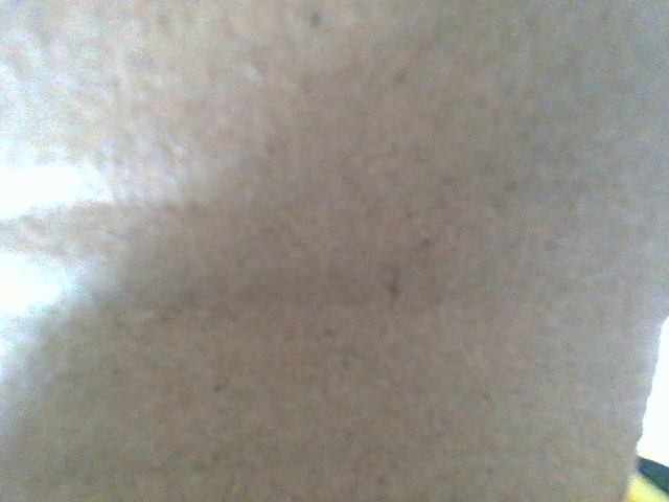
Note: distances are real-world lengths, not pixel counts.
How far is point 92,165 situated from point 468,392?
0.032 metres

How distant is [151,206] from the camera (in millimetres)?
27

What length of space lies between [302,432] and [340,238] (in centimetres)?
1.7

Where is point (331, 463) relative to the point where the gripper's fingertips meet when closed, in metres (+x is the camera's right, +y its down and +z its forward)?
(-0.001, -0.018, -0.059)

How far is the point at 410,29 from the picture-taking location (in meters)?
0.024

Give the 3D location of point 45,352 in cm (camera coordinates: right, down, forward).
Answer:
(-2.1, 0.7, 3.0)

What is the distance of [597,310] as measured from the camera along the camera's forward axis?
0.033 metres

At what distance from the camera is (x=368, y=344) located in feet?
0.103

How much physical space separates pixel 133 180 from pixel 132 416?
1.9 cm

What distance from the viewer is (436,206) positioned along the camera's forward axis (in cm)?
2.8

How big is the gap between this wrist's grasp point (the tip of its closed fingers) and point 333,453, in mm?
62

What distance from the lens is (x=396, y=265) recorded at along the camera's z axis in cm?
2.9

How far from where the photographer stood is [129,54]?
0.078ft

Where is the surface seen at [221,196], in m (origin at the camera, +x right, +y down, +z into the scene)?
(-0.007, -0.004, 0.027)

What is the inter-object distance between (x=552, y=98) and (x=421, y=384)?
0.023 m

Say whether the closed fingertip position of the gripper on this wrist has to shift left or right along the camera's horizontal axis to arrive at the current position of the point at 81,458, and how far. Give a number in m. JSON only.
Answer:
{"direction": "left", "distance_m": 0.022}

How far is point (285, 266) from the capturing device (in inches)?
1.13

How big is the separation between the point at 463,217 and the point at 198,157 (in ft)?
0.060

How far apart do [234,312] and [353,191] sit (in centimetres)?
1.2

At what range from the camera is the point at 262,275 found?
0.095 feet

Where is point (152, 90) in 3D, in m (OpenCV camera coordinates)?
(-0.011, -0.010, 0.025)
